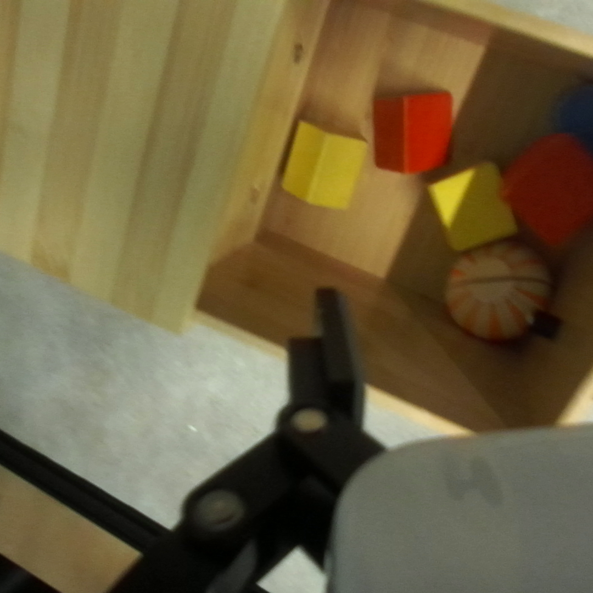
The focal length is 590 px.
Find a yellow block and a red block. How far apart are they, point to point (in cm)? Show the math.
Yellow block: at (324, 163), depth ≈ 33.5 cm
Red block: at (412, 116), depth ≈ 31.4 cm
Difference in the image plane ≈ 5.0 cm
Depth difference = 33.5 - 31.4 = 2.1 cm
Total distance = sqrt(difference in the image plane^2 + depth difference^2) = sqrt(5.0^2 + 2.1^2) = 5.4 cm
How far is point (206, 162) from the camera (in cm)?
23.1
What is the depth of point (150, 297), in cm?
26.1
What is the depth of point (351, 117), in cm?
34.6
